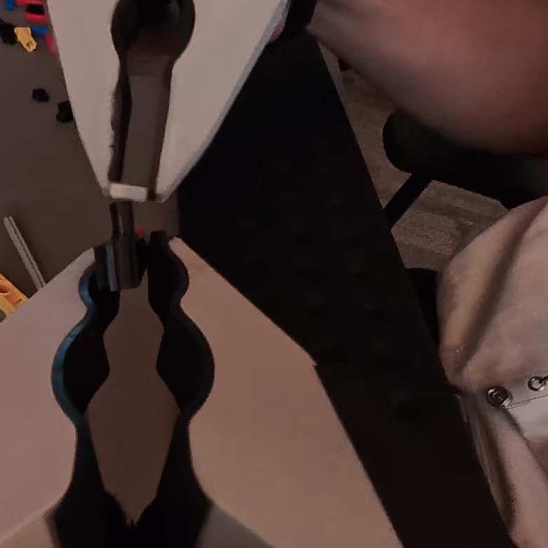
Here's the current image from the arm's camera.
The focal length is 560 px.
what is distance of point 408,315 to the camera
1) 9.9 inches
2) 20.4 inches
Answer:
1
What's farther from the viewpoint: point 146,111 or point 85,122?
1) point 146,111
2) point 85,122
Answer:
1
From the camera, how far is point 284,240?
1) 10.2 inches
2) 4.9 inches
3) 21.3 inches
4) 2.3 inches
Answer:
1
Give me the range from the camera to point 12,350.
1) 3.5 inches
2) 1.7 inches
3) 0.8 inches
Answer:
1
